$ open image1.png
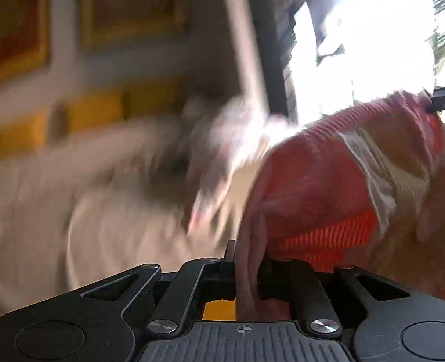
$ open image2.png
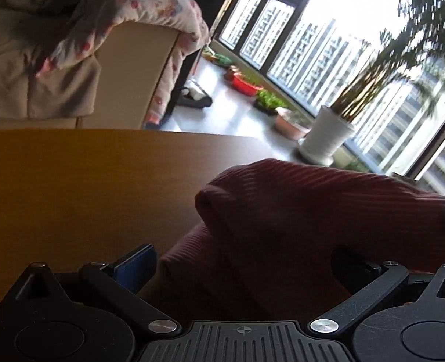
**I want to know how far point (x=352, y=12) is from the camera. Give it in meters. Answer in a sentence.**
Relative to the camera, point (x=352, y=12) sits at a depth of 1.79 meters.

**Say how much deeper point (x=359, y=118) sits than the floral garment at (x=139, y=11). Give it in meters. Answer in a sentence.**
Along the optical axis, point (x=359, y=118) is offset behind the floral garment at (x=139, y=11) by 1.30 meters.

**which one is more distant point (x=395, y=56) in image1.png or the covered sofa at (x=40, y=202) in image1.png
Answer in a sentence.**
Of point (x=395, y=56) in image1.png and the covered sofa at (x=40, y=202) in image1.png, the one sitting further away is point (x=395, y=56) in image1.png.

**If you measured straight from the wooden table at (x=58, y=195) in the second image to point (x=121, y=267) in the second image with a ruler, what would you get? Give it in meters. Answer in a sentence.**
The distance separating the wooden table at (x=58, y=195) in the second image and point (x=121, y=267) in the second image is roughly 0.14 meters.

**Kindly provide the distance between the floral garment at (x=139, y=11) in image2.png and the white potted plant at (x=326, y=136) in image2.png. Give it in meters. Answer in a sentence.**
From the floral garment at (x=139, y=11) in image2.png to the white potted plant at (x=326, y=136) in image2.png it is 1.61 meters.

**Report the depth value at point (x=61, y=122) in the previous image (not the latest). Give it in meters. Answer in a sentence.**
Point (x=61, y=122) in the previous image (not the latest) has a depth from the camera of 1.44 meters.

